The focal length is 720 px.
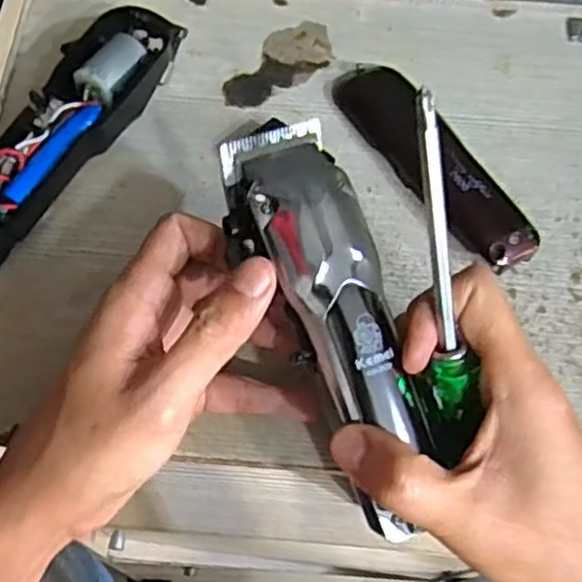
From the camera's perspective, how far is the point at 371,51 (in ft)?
1.448

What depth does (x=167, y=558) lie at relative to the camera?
2.735 ft

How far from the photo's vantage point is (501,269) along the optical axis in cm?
37.9

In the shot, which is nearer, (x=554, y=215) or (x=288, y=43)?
(x=554, y=215)

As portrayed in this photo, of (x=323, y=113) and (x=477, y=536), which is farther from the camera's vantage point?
(x=323, y=113)

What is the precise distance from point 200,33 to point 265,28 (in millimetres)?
40

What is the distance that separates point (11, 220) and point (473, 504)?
0.818 ft

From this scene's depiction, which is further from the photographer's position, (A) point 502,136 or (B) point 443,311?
(A) point 502,136

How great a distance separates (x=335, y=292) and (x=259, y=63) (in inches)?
8.22

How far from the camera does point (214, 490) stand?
23.31 inches

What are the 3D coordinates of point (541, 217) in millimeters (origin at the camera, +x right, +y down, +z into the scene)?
(135, -39, 398)

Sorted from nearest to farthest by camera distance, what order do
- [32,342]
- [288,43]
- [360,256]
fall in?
[360,256] < [32,342] < [288,43]

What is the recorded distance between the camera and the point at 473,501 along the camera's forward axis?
0.867 ft

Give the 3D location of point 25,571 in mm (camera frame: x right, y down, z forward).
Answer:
(-108, 114, 286)

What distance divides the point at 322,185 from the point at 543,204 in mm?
168

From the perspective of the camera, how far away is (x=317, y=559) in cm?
82.7

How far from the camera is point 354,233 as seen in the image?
11.56 inches

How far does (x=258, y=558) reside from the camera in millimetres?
831

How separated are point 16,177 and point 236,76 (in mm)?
144

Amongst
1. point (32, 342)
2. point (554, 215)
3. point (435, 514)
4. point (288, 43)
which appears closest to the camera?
point (435, 514)

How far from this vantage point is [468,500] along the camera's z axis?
263 millimetres

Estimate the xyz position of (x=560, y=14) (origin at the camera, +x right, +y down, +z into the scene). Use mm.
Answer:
(168, -173, 463)

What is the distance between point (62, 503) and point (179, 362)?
0.228ft
